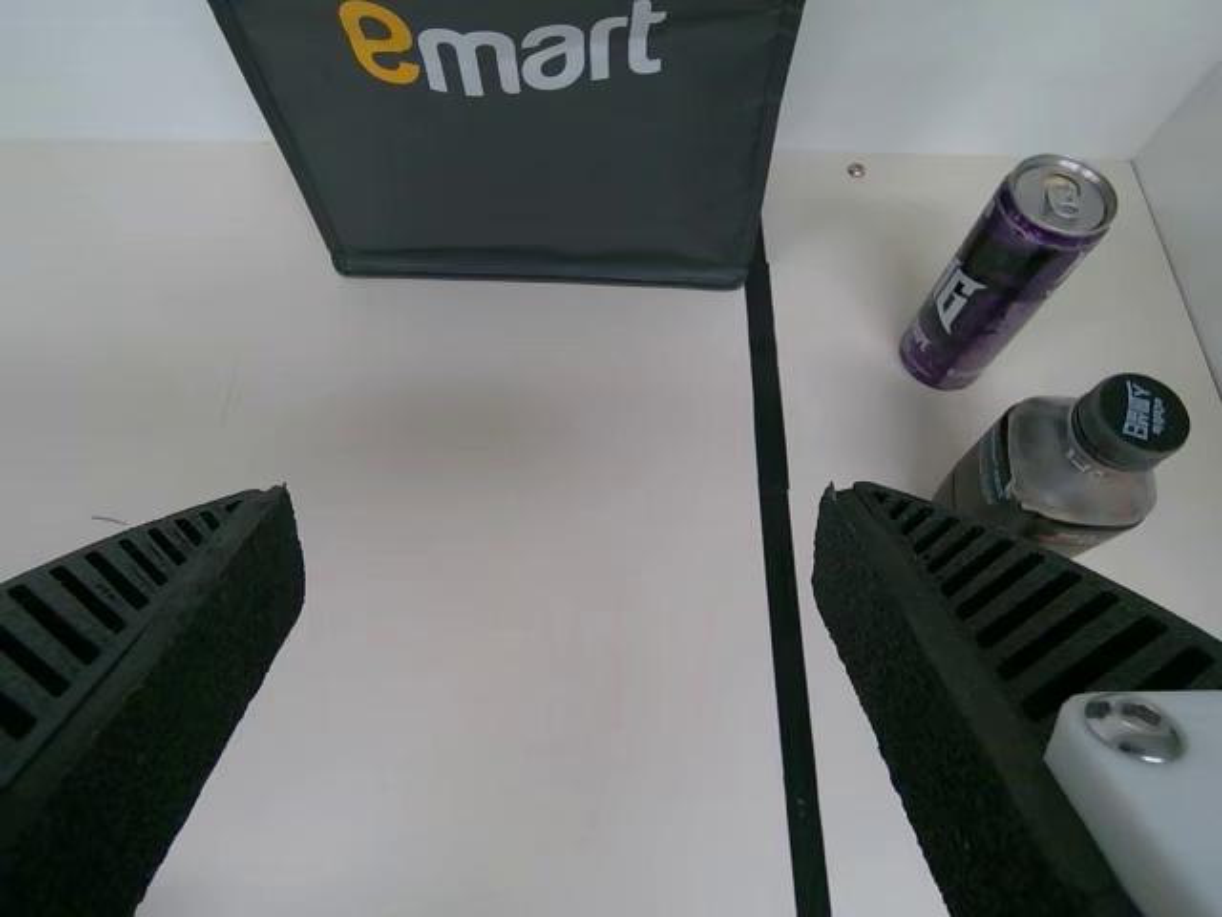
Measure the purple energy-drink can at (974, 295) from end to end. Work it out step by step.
Real span ≈ 15.4 cm
Edge pixels: (909, 369), (1089, 168)
Span in the image = √((1089 - 909)² + (369 - 168)²) = 270 px
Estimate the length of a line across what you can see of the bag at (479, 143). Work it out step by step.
Real span ≈ 28.3 cm
Edge pixels: (277, 143), (772, 143)
Span in the image = 772 - 277 = 495 px
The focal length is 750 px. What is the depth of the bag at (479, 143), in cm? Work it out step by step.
Distance = focal length · real span / span in the image = 750 · 28.3 / 495 = 42.9 cm
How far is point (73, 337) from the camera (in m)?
0.511
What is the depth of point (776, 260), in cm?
54.7
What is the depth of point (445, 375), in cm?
50.1
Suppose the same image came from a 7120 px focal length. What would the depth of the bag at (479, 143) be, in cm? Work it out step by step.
Distance = focal length · real span / span in the image = 7120 · 28.3 / 495 = 407.1 cm
